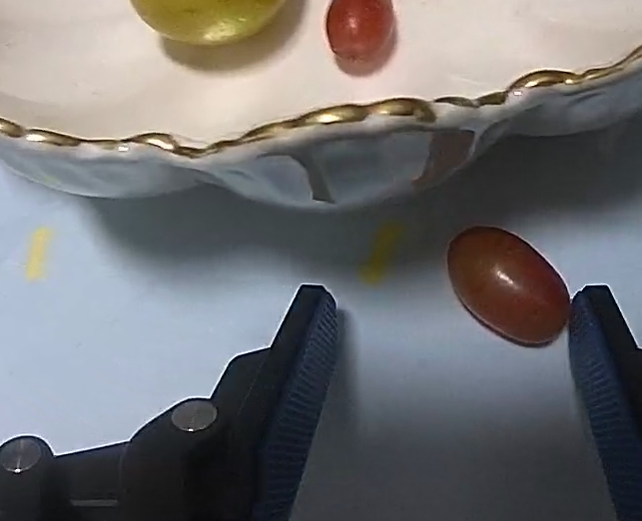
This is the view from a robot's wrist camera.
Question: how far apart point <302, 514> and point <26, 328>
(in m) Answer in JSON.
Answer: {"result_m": 0.086}

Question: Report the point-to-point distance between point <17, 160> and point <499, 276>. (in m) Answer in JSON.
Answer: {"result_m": 0.094}

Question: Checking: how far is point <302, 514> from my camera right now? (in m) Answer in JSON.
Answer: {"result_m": 0.121}

